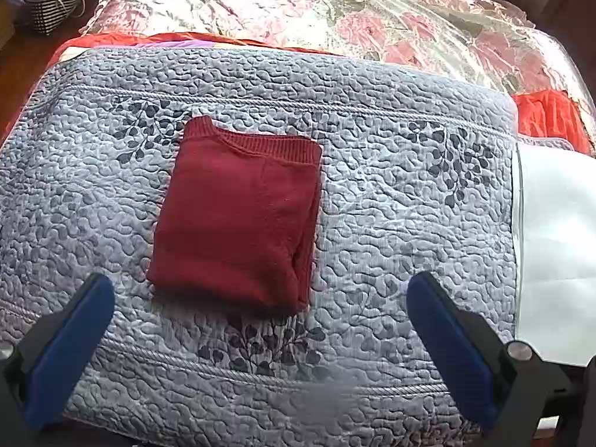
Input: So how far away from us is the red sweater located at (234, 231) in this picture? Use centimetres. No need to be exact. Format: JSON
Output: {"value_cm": 53}
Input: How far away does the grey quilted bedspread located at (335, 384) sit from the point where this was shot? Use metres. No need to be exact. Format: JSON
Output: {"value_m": 0.45}
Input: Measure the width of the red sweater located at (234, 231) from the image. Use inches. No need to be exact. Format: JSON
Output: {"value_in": 9}
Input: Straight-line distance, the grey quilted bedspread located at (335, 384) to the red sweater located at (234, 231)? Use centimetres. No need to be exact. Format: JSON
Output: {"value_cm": 27}
